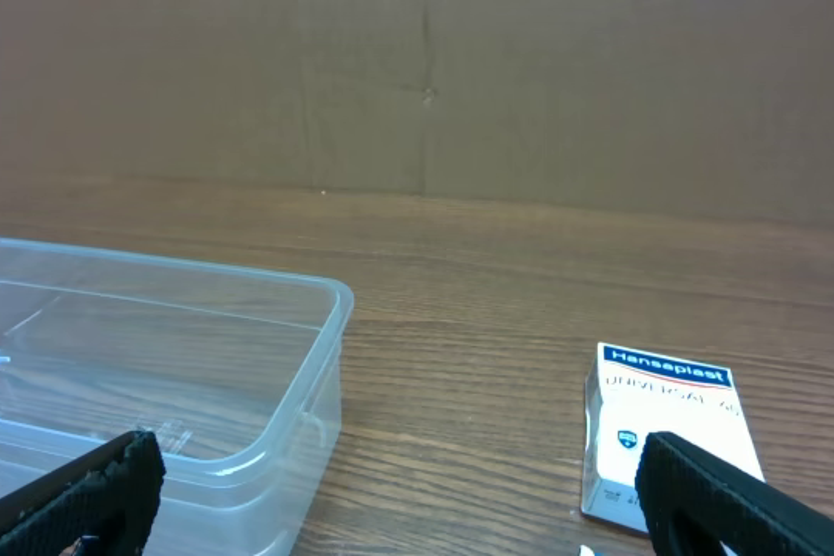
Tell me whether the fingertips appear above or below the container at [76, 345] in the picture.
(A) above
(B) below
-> (B) below
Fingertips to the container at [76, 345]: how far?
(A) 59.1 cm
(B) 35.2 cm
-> (B) 35.2 cm
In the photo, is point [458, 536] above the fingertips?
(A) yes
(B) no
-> (B) no
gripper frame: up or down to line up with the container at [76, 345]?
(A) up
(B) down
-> (B) down
